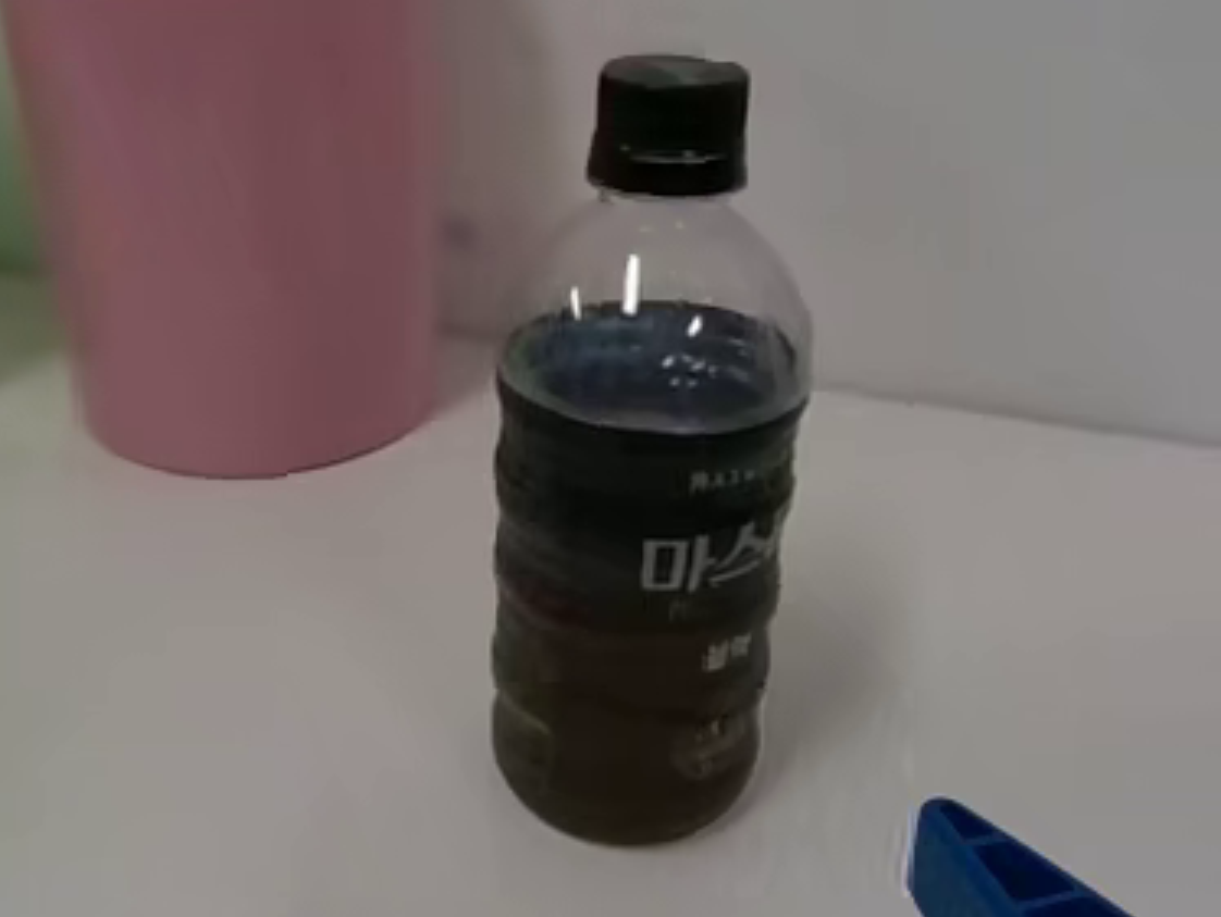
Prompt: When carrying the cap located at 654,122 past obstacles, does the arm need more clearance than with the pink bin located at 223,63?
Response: no

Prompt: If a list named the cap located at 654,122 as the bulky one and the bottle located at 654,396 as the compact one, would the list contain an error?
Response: yes

